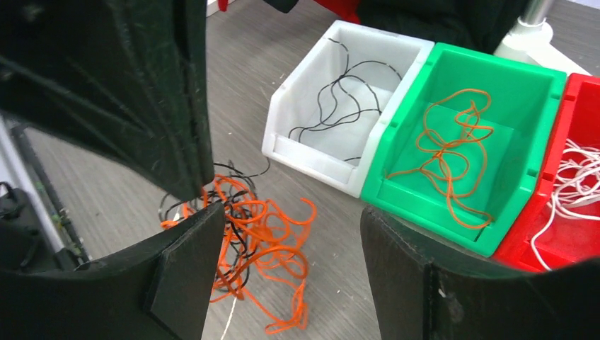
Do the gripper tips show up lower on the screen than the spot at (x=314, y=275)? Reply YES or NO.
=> NO.
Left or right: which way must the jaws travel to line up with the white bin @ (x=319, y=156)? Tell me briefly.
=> Right, that's it.
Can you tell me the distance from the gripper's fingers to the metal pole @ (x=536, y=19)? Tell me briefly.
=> 392 mm away.
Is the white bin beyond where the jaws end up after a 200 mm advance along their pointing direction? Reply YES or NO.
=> NO.
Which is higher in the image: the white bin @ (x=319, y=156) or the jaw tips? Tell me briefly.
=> In the image, the white bin @ (x=319, y=156) appears higher than the jaw tips.
